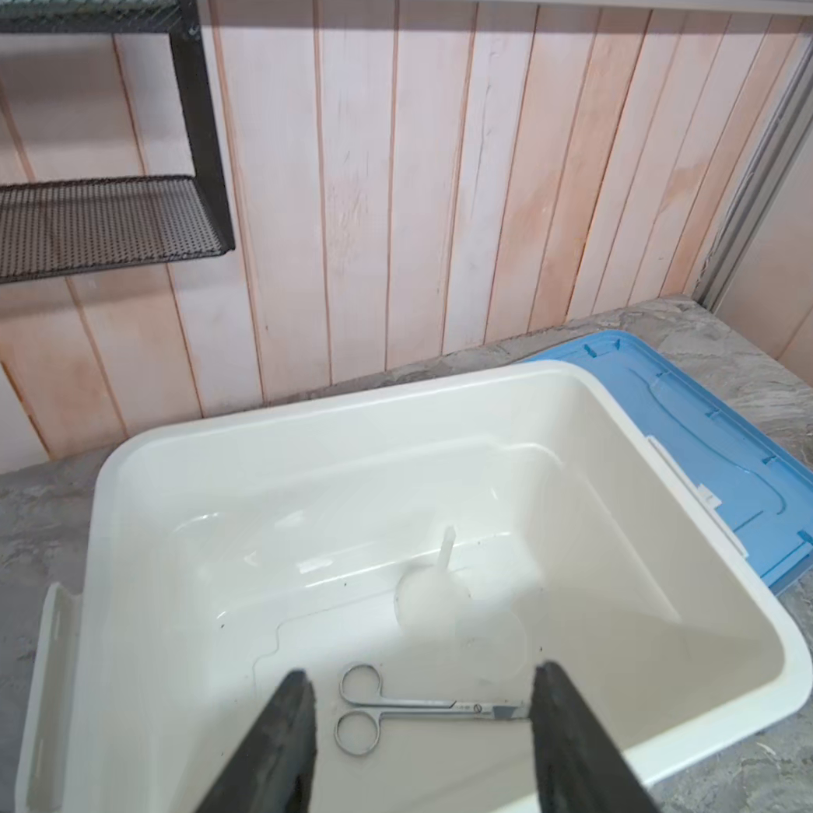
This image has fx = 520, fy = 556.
how far is the metal scissors away from the gripper tips
Give it in inches. The metal scissors are 12.7 in away.
how far is the white bin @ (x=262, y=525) away from the gripper tips
Give it in inches. The white bin is 12.0 in away.
